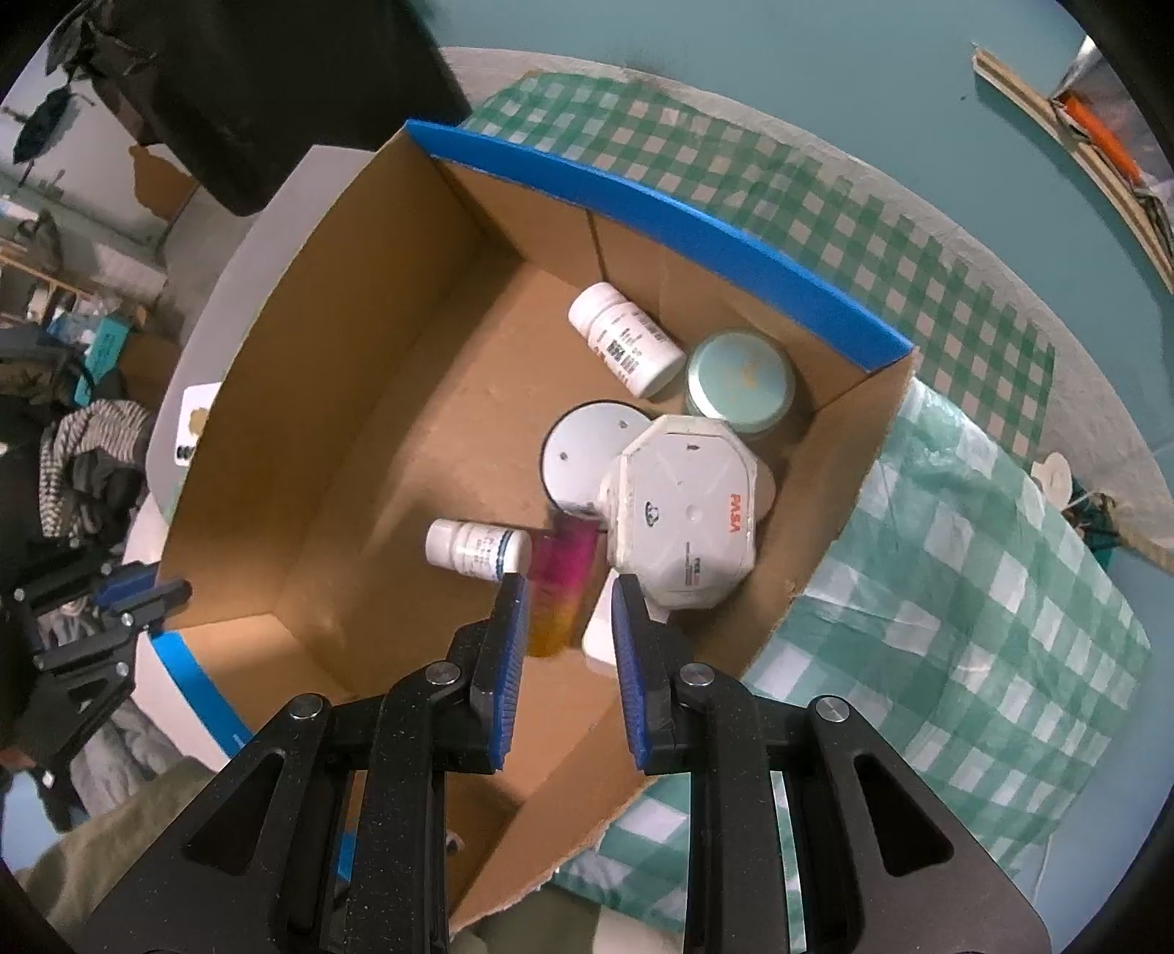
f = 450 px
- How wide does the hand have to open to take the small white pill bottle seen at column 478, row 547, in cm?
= 2.7
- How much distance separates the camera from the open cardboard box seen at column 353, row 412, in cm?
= 24.8
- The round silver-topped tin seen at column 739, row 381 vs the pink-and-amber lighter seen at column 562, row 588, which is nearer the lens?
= round silver-topped tin
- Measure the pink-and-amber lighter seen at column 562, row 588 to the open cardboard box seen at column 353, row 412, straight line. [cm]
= 16.0
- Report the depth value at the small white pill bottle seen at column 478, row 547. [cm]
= 21.2
